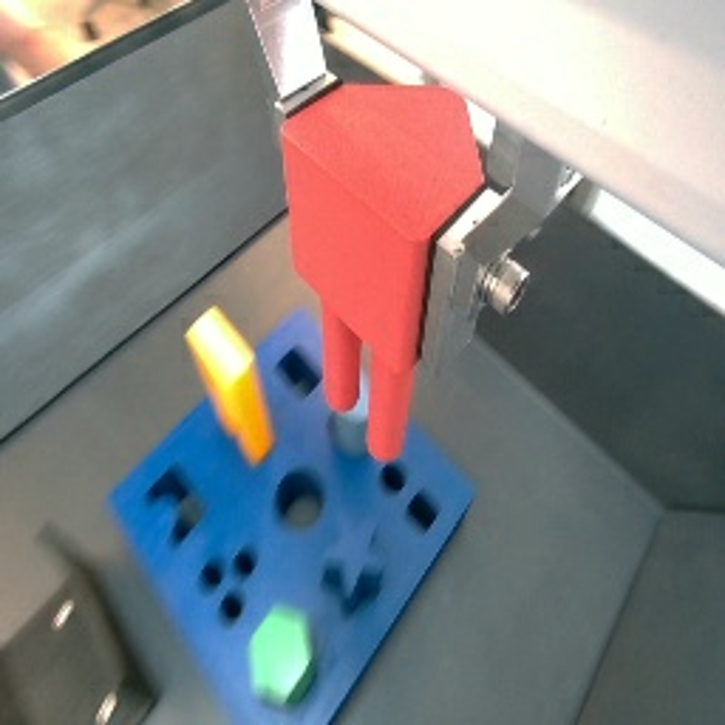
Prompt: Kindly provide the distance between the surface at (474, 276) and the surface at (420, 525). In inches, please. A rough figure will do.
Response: 13 inches

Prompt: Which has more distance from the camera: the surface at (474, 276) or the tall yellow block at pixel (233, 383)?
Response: the tall yellow block at pixel (233, 383)

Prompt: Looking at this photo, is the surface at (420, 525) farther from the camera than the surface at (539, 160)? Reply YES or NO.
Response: YES

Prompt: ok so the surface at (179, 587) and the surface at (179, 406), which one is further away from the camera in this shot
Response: the surface at (179, 406)

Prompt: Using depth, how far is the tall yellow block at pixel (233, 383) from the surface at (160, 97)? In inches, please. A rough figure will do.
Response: 14 inches

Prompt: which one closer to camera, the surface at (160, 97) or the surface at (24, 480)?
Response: the surface at (24, 480)

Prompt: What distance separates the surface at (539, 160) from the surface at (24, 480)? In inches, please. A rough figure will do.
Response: 20 inches

